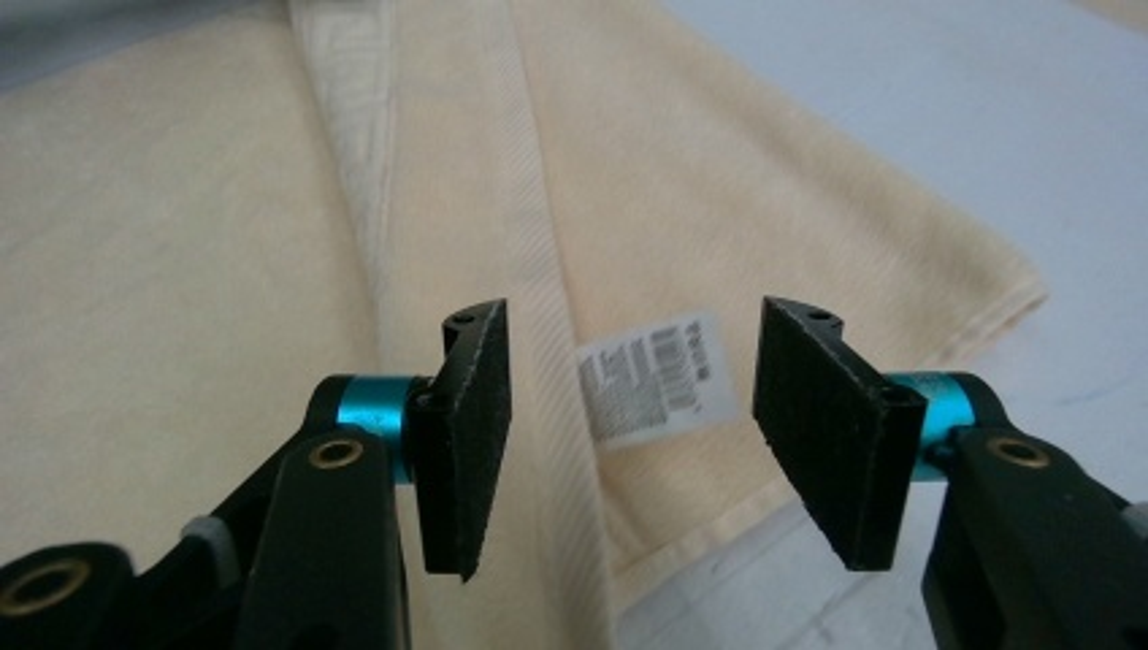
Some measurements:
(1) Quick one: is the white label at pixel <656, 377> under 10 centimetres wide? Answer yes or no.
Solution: yes
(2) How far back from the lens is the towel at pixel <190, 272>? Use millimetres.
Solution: 220 millimetres
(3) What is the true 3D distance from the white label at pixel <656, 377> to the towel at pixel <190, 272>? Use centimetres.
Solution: 17.8 centimetres
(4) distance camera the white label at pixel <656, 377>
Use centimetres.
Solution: 17.6 centimetres
